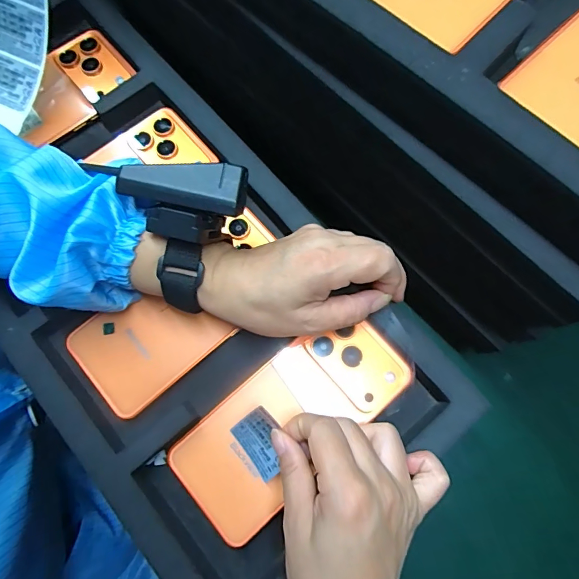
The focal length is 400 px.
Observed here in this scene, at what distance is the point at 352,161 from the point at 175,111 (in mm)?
162

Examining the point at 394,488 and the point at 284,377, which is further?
the point at 284,377

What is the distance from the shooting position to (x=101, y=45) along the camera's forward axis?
0.341 metres

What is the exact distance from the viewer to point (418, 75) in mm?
178

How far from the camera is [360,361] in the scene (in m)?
0.276

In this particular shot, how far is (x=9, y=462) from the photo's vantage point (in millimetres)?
257

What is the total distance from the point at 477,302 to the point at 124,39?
0.354 meters

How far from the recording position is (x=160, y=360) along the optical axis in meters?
0.281

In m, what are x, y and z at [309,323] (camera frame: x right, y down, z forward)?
(0.012, 0.020, 0.237)

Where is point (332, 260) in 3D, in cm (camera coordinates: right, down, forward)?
(2.4, -1.6, 22.1)

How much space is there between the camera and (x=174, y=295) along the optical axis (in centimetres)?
24.6

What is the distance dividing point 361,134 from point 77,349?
0.236m

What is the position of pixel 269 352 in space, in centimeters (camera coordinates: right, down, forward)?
(-1.4, 4.5, 28.5)

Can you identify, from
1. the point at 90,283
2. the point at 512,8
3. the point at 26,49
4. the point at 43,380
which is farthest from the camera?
the point at 26,49

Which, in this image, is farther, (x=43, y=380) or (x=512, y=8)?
(x=43, y=380)

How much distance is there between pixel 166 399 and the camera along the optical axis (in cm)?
27.4

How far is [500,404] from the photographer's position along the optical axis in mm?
328

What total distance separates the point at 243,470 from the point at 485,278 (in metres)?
0.195

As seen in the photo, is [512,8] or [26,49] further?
[26,49]

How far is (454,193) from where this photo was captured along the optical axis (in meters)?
0.202

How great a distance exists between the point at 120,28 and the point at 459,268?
13.39 inches

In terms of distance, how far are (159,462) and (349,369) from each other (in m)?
0.143

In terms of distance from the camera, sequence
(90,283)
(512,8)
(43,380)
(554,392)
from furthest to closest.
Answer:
(554,392)
(43,380)
(90,283)
(512,8)
